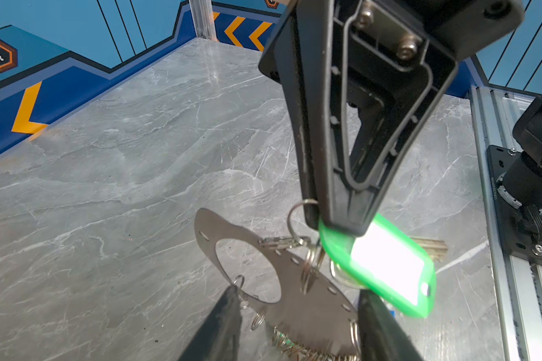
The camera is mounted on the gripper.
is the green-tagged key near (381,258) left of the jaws no
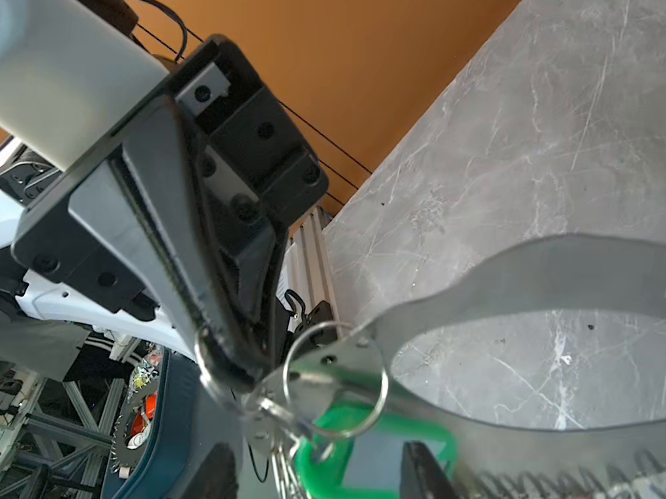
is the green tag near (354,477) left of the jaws no
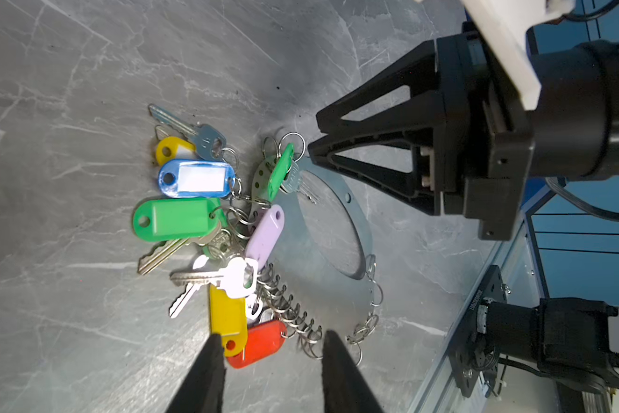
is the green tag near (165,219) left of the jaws yes
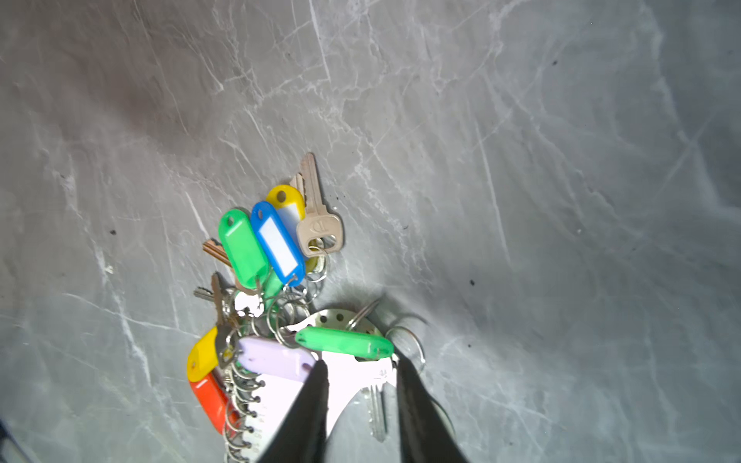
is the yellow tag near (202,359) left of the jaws yes
